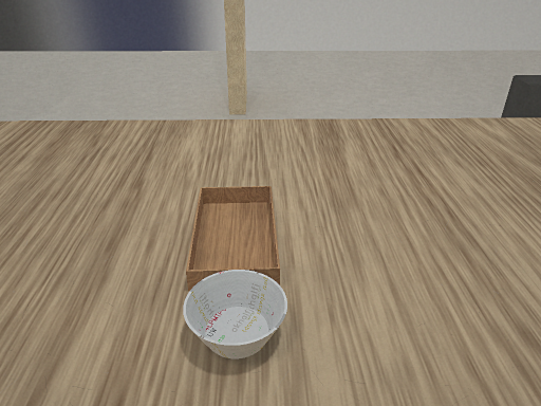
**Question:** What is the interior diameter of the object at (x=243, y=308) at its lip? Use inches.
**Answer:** 2.3 in

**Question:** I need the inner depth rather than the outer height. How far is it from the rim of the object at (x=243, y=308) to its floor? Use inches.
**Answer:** 0.9 in

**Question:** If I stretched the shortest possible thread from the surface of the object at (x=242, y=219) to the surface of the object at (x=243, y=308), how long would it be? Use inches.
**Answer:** 0.4 in

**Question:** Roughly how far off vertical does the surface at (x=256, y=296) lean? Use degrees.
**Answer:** 25 degrees

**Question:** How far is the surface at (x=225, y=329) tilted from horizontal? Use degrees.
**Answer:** 0 degrees

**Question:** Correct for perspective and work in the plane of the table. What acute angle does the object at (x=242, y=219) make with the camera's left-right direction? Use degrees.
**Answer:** 87 degrees

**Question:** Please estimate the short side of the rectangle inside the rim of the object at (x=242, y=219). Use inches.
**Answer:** 2.4 in

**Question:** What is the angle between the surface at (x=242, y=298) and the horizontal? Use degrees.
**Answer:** 65 degrees

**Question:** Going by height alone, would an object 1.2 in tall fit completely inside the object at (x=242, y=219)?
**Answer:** No

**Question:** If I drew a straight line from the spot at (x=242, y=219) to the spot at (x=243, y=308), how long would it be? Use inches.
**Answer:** 4.3 in

